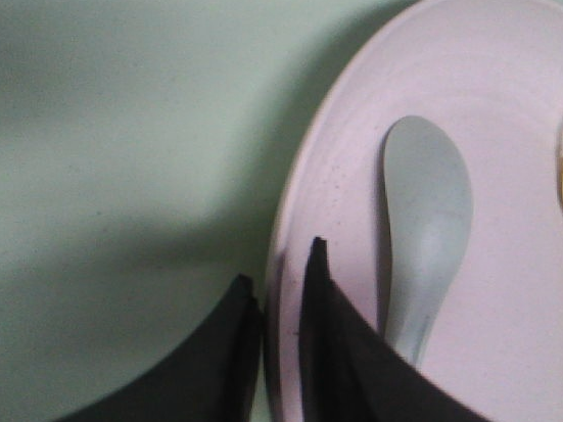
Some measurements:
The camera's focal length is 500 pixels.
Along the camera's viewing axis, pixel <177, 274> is 14.3 centimetres out.
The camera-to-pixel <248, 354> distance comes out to 11.1 centimetres.
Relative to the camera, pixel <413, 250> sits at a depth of 17.1 centimetres.
